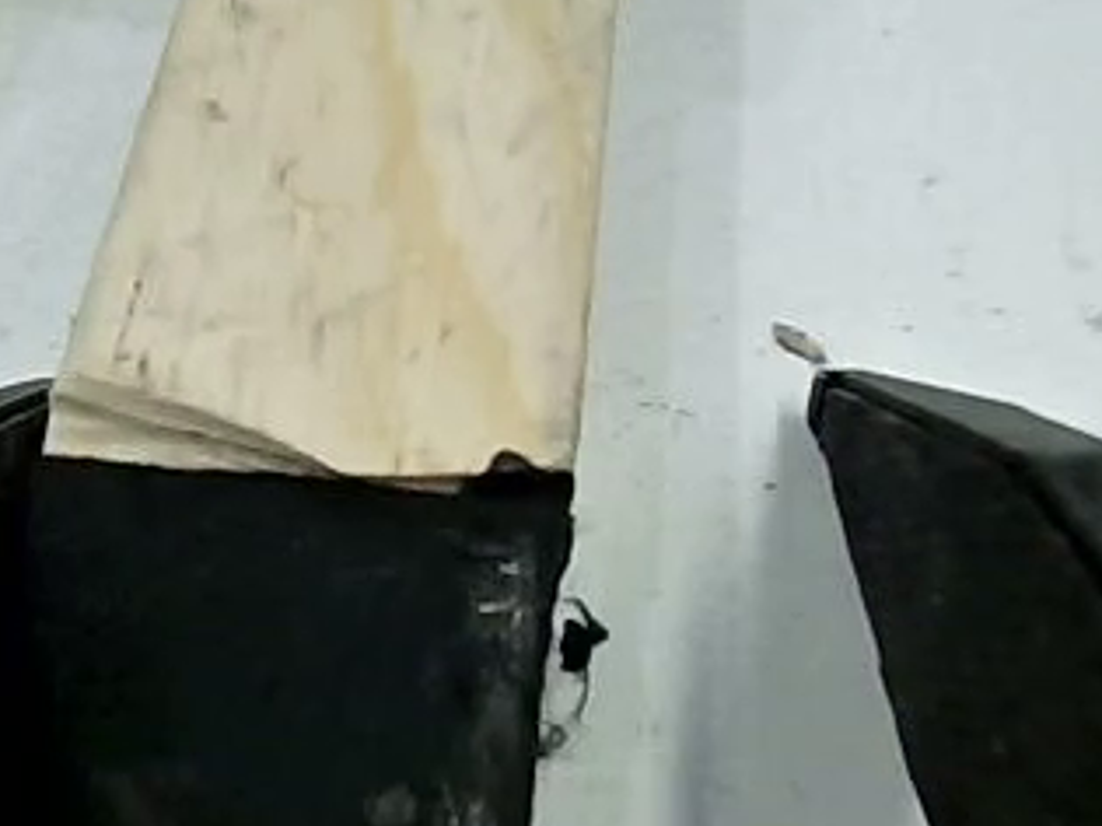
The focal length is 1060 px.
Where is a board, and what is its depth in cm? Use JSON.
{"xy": [302, 488], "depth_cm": 8.2}
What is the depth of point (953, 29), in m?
0.126
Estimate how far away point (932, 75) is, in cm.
12.3
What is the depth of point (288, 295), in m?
0.084
